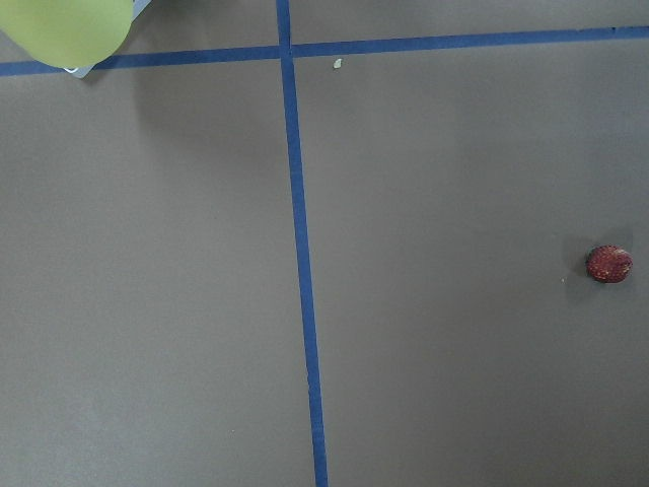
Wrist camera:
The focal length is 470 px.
Operator: What's the depth to the spot at (139,383) in mm? Use a full sentence.
Robot: The z-distance from the camera to the spot at (139,383) is 373 mm.
Operator: Does the spot at (516,342) fall at a range of less than 170 mm from the camera? True or false?
Robot: false
Operator: Kindly provide the distance between the spot at (139,383) and the spot at (431,395). Report lengths in mm. Use a full sentence.
Robot: In the real scene, the spot at (139,383) and the spot at (431,395) are separated by 235 mm, point to point.
Operator: Distance of the spot at (188,352) from the lens in mm? Use a full sentence.
Robot: The range from the camera to the spot at (188,352) is 374 mm.
